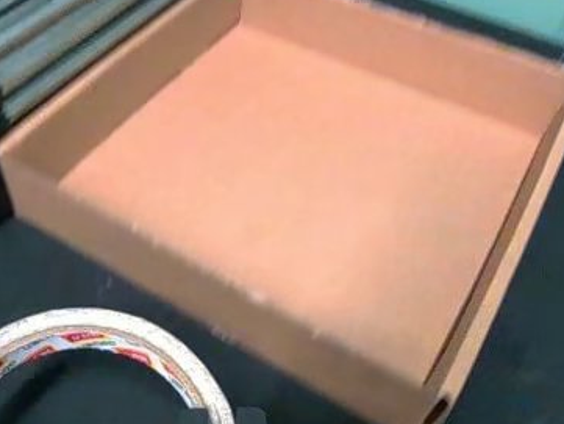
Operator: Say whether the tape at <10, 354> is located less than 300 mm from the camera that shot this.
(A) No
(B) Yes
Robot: B
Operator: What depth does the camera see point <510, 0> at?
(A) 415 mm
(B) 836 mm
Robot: A
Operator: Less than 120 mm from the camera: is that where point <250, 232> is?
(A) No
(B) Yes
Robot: A
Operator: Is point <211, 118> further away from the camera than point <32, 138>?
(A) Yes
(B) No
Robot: A
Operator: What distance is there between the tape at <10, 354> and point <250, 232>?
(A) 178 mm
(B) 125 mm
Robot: B
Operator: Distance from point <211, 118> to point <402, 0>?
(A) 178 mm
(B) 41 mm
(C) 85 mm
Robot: A
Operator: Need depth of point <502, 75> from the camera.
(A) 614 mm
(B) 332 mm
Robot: B
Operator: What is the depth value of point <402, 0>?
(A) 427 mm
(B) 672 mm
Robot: A
